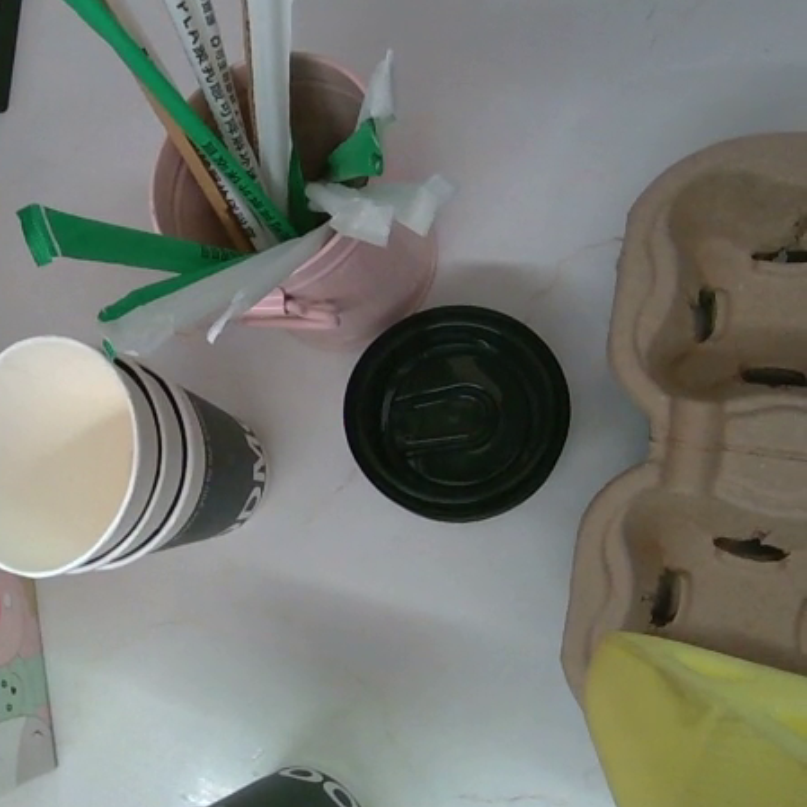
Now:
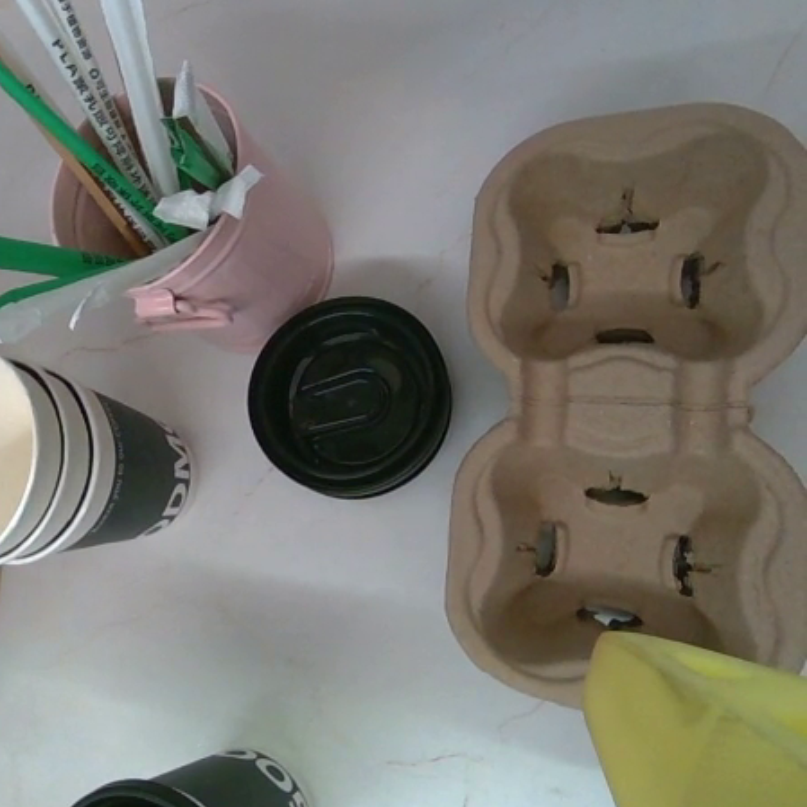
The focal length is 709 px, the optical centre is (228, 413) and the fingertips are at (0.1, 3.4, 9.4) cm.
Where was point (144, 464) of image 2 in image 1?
[229, 469]
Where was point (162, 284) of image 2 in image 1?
[277, 283]
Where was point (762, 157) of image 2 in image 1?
out of view
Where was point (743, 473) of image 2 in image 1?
out of view
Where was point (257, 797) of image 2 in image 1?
out of view
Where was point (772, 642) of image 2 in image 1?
out of view
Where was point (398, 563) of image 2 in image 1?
[489, 593]
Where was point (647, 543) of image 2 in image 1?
[783, 603]
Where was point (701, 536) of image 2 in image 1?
out of view
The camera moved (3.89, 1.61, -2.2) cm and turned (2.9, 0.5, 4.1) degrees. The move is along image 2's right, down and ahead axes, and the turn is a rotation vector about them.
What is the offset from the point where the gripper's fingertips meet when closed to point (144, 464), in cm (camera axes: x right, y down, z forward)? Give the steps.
In image 1: (229, 469)
Lens distortion: small
Corrected for the turn = (229, 469) rotated by (-2.9, -0.5, -4.1) degrees = (228, 505)
Disparity in x = 228 - 144 = 84 px
Pixels from centre = 228 - 228 = 0 px
Depth = (focal length * move right - pixels from centre * move ahead) / disparity = (709 * 3.89 - 0 * (-2.2)) / 84 = (2758.01 - 0) / 84 = 2758.01 / 84 = 32.8 cm
Right of the camera = (x - centre x) * depth / focal length = (144 - 228) * 32.8 / 709 = -3.9 cm
Down from the camera = (y - centre y) * depth / focal length = (464 - 413) * 32.8 / 709 = 2.4 cm
Offset = (right, down, depth) - fingertips = (-3.9, 2.4, 32.8) - (0.1, 3.4, 9.4) = (-4.0, -1.0, 23.4) cm
If I closed now, would that point be between the fingertips? no
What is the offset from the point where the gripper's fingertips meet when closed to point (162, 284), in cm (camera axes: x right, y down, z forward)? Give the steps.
In image 1: (277, 283)
Lens distortion: small
Corrected for the turn = (277, 283) rotated by (-2.9, -0.5, -4.1) degrees = (262, 317)
Disparity in x = 262 - 162 = 100 px
Pixels from centre = 262 - 228 = 34 px
Depth = (focal length * move right - pixels from centre * move ahead) / disparity = (709 * 3.89 - 34 * (-2.2)) / 100 = (2758.01 - (-74.8)) / 100 = 2832.81 / 100 = 28.3 cm
Right of the camera = (x - centre x) * depth / focal length = (162 - 228) * 28.3 / 709 = -2.6 cm
Down from the camera = (y - centre y) * depth / focal length = (284 - 413) * 28.3 / 709 = -5.1 cm
Offset = (right, down, depth) - fingertips = (-2.6, -5.1, 28.3) - (0.1, 3.4, 9.4) = (-2.7, -8.5, 18.9) cm
If I closed now, would that point be between the fingertips? no
